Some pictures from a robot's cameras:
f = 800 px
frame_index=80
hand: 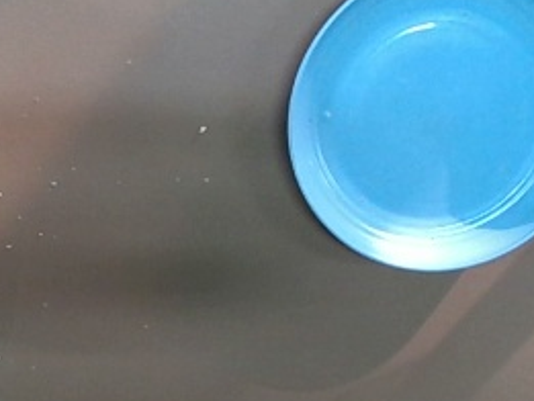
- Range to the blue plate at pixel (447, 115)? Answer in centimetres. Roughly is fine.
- The camera is separated from the blue plate at pixel (447, 115) by 53 centimeters.
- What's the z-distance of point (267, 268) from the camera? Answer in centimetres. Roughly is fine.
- Along the camera's viewing axis, point (267, 268) is 55 centimeters out.
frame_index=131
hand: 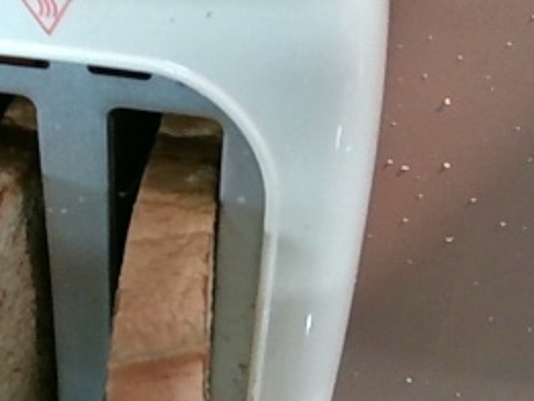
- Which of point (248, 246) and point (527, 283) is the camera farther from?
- As for point (248, 246) and point (527, 283), the farther away is point (527, 283).
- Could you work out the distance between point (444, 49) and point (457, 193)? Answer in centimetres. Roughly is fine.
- From point (444, 49) to point (457, 193) it is 6 centimeters.
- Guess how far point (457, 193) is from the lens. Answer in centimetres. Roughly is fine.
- The range from the camera to point (457, 193) is 34 centimeters.
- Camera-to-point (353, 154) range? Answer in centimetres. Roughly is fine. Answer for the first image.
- From the lens, point (353, 154) is about 53 centimeters away.
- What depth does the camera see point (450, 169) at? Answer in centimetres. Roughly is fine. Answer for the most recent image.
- In camera coordinates, point (450, 169) has a depth of 34 centimeters.
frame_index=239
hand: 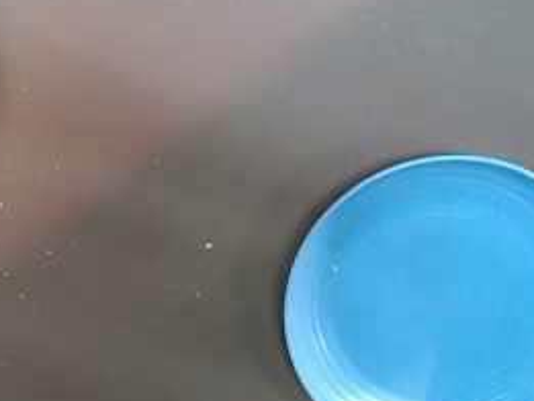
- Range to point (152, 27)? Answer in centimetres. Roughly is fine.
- Point (152, 27) appears at a camera distance of 47 centimeters.
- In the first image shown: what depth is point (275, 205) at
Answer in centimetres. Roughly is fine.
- The range from the camera to point (275, 205) is 53 centimeters.
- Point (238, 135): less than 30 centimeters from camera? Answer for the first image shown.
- No.
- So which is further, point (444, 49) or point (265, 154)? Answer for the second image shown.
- Of point (444, 49) and point (265, 154), the one farther from the camera is point (444, 49).
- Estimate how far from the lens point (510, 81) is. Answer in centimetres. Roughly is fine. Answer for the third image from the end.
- The photo places point (510, 81) at a depth of 52 centimeters.
